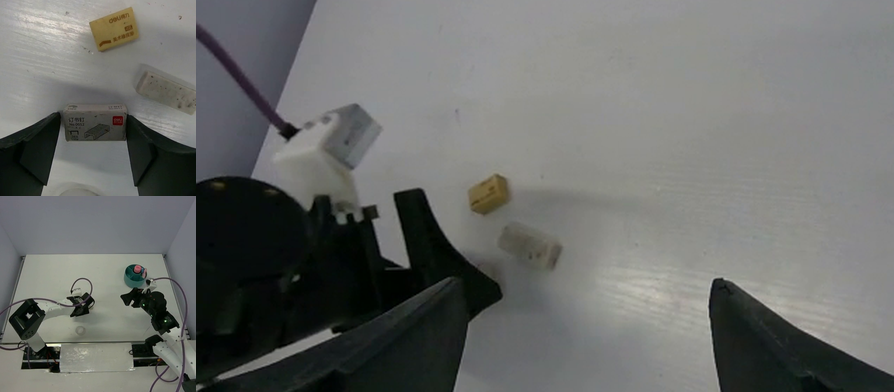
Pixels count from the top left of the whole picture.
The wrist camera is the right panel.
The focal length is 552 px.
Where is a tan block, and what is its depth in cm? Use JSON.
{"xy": [488, 192], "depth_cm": 45.5}
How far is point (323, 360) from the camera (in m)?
0.089
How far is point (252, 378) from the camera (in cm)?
8.2
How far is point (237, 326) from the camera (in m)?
0.261
